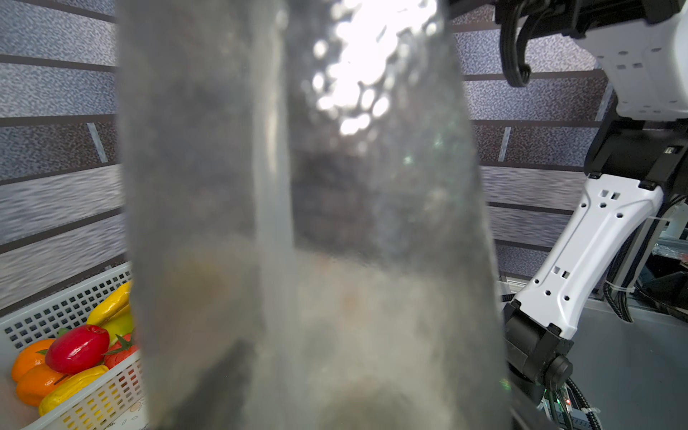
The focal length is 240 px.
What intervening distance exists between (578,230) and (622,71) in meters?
0.17

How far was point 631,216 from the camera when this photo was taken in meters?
0.28

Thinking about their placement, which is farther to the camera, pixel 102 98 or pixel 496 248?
pixel 496 248

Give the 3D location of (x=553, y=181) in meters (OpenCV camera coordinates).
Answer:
(0.455, -0.066, 0.532)

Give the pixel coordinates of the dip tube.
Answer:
(273, 194)

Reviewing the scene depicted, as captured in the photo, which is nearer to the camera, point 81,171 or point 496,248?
point 81,171

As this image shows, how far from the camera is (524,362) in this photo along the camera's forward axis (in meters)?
0.30

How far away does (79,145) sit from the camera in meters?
0.46

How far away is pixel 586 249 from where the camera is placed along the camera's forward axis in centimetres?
29.2

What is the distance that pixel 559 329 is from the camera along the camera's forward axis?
29.3 cm

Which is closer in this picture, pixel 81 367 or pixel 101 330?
pixel 81 367

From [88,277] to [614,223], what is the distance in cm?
88.2

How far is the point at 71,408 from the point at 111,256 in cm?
34.4

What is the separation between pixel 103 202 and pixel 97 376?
330mm

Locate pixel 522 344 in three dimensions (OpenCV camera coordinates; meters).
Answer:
(0.223, 0.156, 0.308)

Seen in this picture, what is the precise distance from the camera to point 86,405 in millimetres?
299

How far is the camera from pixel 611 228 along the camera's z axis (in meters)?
0.28

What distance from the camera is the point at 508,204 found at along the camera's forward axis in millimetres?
579
